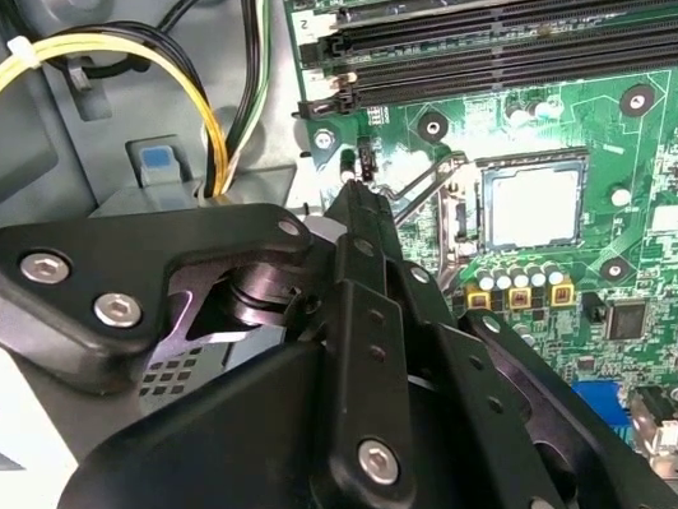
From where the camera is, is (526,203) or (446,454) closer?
(446,454)

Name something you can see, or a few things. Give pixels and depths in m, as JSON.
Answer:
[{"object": "cpu", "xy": [533, 206], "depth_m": 0.208}, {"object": "dark socket", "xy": [477, 227], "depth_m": 0.219}]

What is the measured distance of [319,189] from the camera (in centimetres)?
21.7

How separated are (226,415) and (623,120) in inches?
7.49

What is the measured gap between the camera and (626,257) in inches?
8.81

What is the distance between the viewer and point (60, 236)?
7.9 cm

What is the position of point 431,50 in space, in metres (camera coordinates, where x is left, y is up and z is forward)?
(-0.034, 0.075, 0.184)

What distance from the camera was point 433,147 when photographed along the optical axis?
20.4 centimetres

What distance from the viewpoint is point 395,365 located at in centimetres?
8.5

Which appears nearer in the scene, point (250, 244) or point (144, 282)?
point (144, 282)

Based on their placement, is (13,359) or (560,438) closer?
(13,359)

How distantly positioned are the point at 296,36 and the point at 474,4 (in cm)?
6.8

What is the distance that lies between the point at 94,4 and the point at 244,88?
0.217 feet

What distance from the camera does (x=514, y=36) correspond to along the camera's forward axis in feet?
0.587

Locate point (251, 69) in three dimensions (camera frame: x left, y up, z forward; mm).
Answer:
(33, 69, 187)

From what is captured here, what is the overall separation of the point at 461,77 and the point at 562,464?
0.137m

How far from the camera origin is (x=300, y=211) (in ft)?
0.763

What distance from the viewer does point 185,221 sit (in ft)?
0.318
